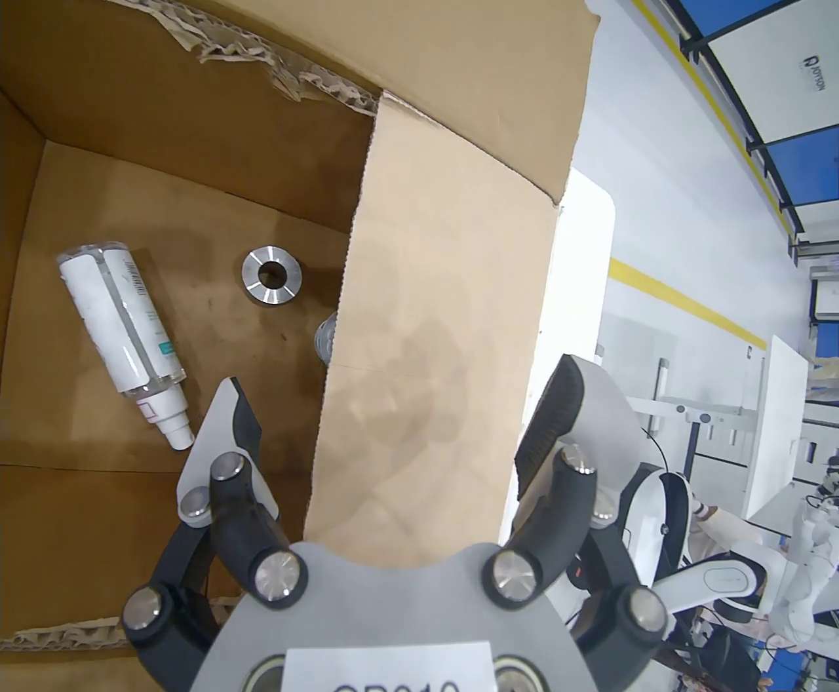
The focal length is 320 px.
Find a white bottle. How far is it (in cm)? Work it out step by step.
Position in the image: (126, 322)
Endpoints: (86, 245), (182, 450)
Span in pixels = √((182 - 86)² + (450 - 245)²) = 226 px
Actual span ≈ 14.7 cm
Depth = focal length × actual span / span in pixels = 320 × 14.7 / 226 = 20.8 cm
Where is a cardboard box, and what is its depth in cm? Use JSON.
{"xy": [163, 85], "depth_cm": 15.3}
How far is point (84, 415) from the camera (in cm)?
21.8
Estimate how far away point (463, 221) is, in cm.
16.4
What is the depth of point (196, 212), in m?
0.240
